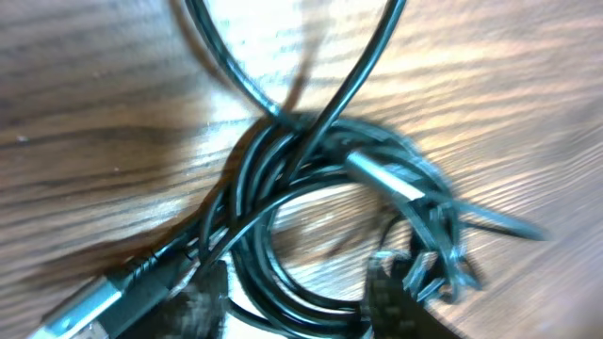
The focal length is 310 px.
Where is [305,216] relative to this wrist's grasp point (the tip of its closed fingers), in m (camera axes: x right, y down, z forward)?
(0.002, -0.013, 0.045)

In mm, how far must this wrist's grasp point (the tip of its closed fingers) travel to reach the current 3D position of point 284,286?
39

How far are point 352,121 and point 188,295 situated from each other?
9.3 centimetres

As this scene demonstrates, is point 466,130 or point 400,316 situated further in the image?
point 466,130

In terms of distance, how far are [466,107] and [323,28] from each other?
9.2 cm

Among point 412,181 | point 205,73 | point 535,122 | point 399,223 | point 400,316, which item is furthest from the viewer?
point 535,122

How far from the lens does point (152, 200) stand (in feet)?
0.368

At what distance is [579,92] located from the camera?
0.198m

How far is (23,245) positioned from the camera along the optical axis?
3.95 inches

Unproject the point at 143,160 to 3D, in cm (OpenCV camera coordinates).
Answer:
(-5.6, -0.3, 10.7)

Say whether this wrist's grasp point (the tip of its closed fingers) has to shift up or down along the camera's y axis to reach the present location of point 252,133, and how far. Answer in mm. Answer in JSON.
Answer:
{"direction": "up", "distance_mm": 48}

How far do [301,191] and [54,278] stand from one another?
0.094m

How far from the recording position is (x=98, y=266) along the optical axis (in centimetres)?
11.1

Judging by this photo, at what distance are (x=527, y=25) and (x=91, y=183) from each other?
0.709 feet

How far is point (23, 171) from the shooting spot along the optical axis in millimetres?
95

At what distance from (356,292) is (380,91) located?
10.8 cm

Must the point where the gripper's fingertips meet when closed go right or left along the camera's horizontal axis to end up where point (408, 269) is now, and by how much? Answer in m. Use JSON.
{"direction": "right", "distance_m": 0.050}

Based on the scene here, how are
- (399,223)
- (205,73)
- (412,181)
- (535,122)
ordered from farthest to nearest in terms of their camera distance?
1. (535,122)
2. (399,223)
3. (412,181)
4. (205,73)

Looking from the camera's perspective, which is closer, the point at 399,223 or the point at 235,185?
the point at 235,185

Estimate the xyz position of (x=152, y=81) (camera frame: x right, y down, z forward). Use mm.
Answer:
(-50, -30, 101)

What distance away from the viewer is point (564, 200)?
9.05 inches

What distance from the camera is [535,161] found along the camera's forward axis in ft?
0.659

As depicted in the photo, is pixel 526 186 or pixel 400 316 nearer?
pixel 400 316

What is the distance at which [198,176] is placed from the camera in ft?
0.382

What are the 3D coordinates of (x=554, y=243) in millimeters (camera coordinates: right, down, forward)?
(203, 59, 244)

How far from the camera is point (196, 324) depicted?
6.7 centimetres

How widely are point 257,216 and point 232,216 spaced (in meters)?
0.010
